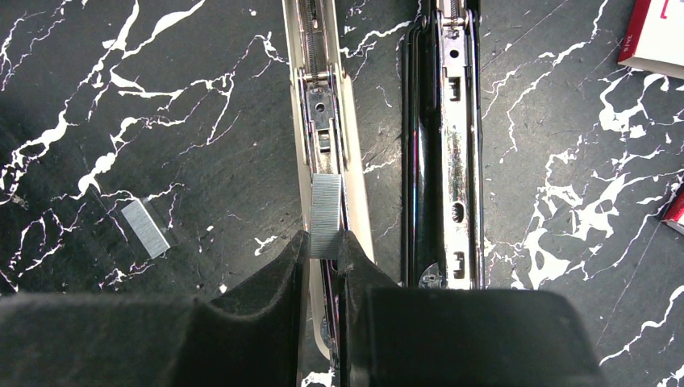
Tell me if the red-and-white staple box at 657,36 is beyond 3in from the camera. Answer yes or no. yes
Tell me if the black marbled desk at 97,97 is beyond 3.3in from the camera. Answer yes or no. yes
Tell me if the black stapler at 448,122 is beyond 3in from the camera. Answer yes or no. yes
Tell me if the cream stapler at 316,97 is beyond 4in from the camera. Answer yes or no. yes
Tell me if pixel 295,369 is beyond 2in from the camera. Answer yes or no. yes
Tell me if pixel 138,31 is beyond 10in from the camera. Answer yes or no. no
